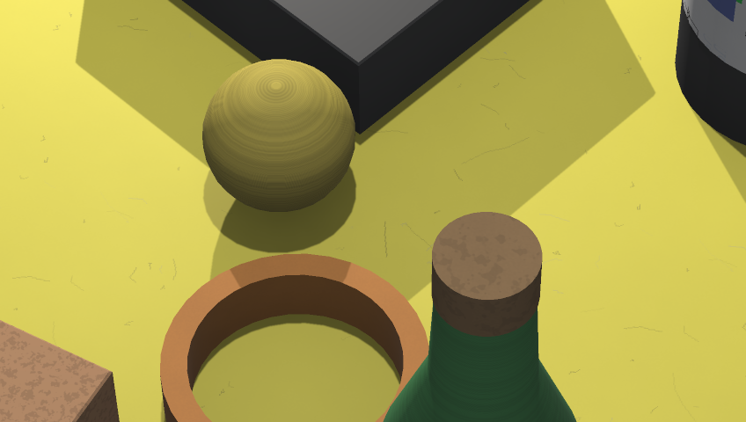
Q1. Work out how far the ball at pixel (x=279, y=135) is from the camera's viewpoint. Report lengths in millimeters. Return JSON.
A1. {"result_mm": 1052}

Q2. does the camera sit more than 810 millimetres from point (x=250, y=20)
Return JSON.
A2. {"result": true}

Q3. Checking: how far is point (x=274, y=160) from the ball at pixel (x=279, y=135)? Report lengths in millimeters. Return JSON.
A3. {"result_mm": 9}

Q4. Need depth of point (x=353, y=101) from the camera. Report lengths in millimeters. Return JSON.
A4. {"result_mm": 1104}

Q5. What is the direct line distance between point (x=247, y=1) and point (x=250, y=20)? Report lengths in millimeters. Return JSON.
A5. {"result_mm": 11}

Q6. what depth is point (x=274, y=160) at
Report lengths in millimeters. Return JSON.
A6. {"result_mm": 1053}

